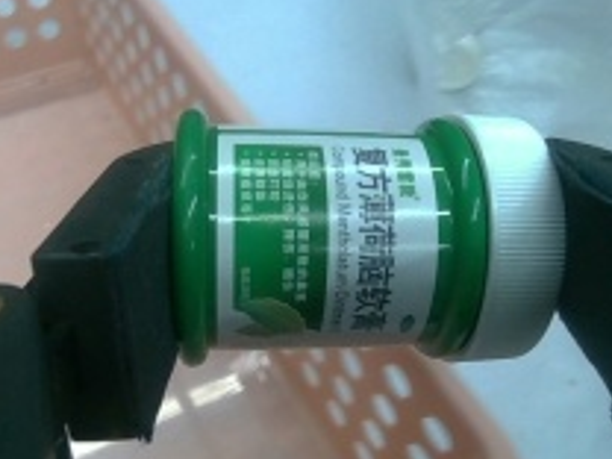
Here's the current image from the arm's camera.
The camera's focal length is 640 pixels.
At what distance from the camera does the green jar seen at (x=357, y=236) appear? 8.2 centimetres
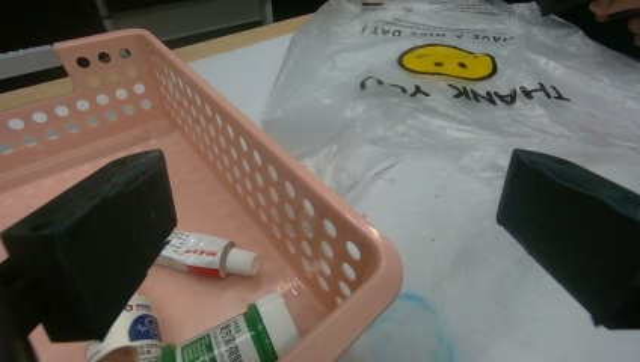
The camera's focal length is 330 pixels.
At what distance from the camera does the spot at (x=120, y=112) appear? 28.3 centimetres
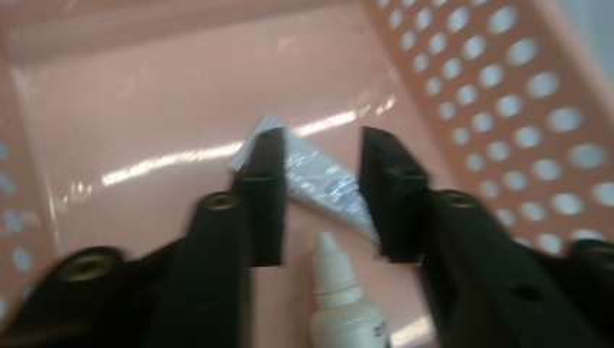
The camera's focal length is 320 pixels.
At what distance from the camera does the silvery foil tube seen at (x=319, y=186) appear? 15.0 centimetres
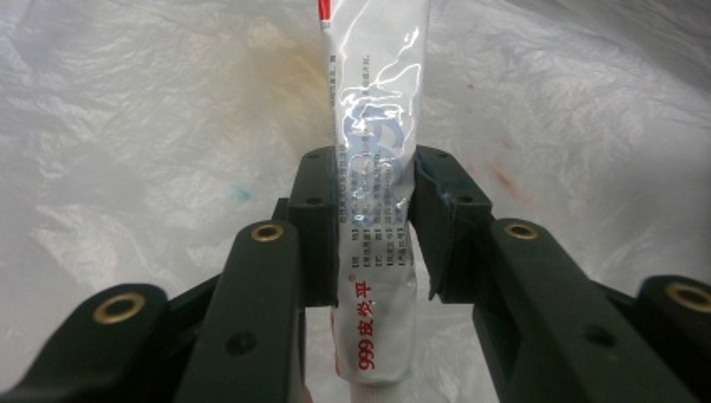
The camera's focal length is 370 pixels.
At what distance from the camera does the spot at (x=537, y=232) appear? 7.7 centimetres
